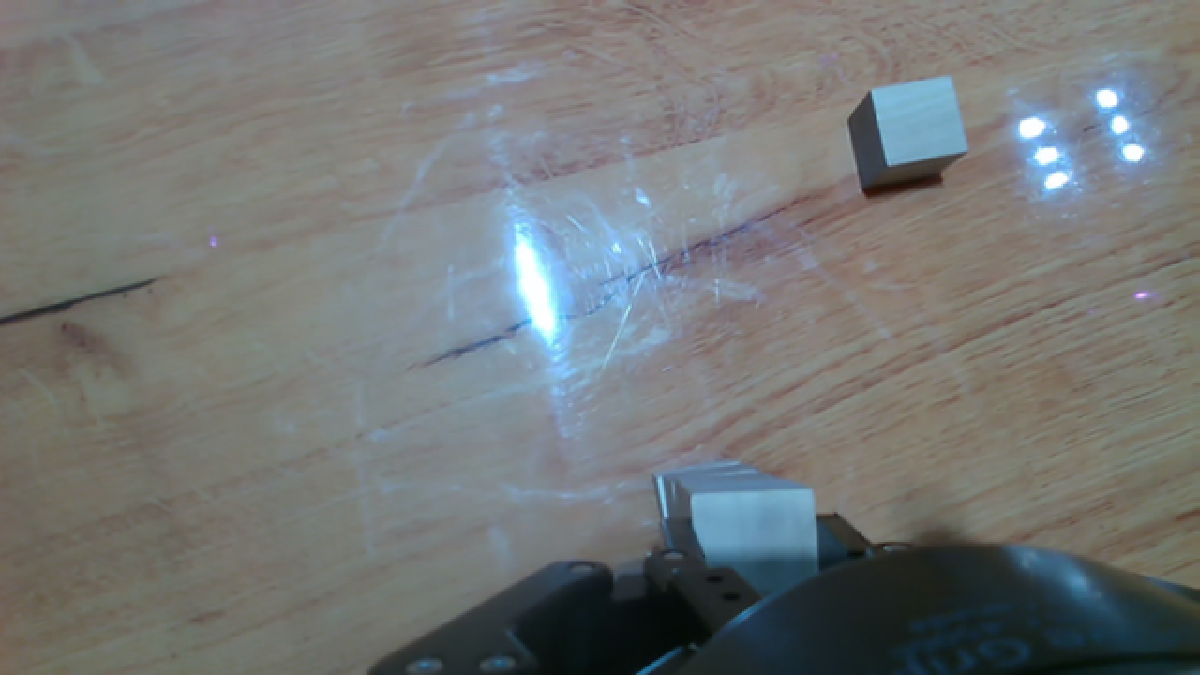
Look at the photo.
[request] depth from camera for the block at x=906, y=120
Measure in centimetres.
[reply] It's about 30.6 centimetres away.
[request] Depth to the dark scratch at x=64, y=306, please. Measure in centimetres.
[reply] Roughly 32.3 centimetres.
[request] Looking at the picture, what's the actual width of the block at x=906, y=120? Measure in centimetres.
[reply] 3.9 centimetres or so.
